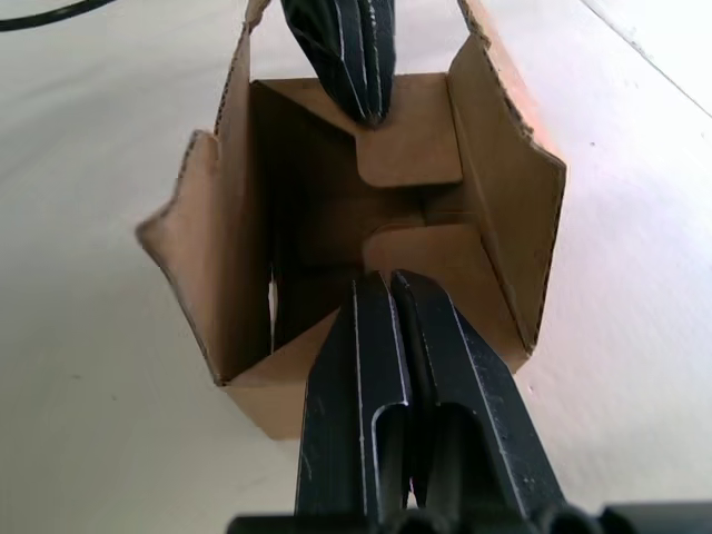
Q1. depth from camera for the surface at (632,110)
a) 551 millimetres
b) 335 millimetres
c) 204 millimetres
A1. c

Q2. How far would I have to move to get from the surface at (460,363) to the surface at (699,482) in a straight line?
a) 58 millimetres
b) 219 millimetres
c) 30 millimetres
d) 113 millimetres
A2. d

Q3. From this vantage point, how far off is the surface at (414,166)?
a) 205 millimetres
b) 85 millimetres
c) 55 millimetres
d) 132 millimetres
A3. d

